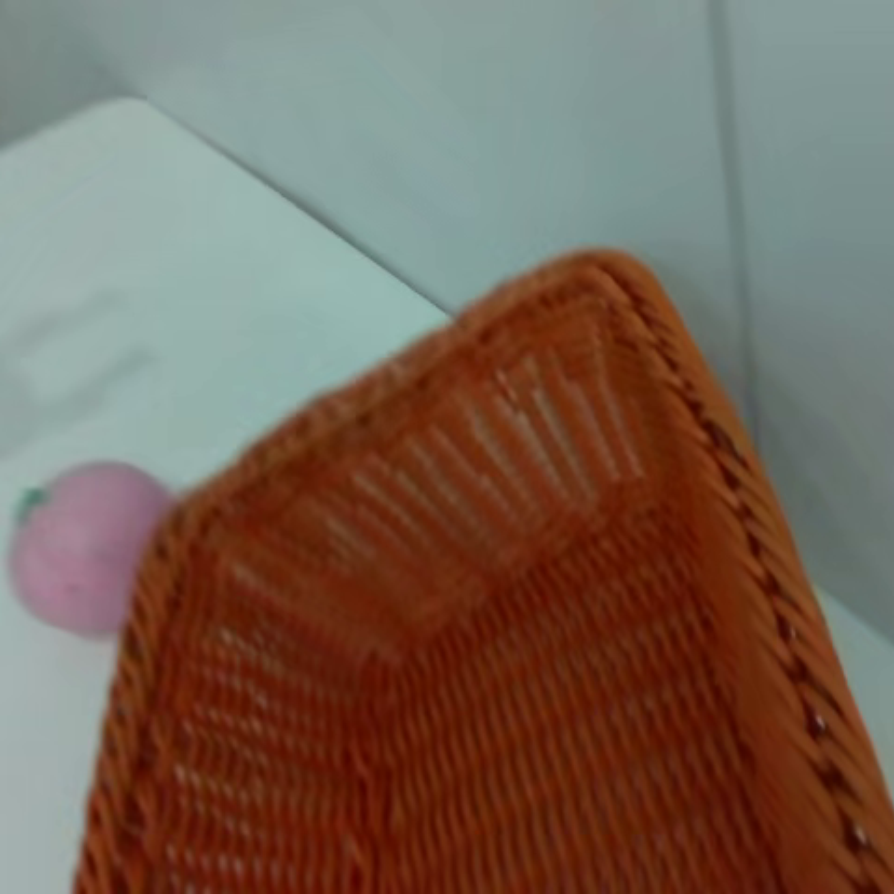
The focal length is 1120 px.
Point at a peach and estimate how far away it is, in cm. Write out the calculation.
Pixel: (82, 546)
Edge pixels: (46, 623), (113, 461)
Size in the image = sqrt((113 - 46)**2 + (623 - 461)**2) = 175 px
Real size ~ 6.7 cm
Depth = focal length * real size / size in the image = 1120 * 6.7 / 175 = 42.9 cm
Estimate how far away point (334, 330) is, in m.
0.58
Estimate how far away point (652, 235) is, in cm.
38.2
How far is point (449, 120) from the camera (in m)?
0.44
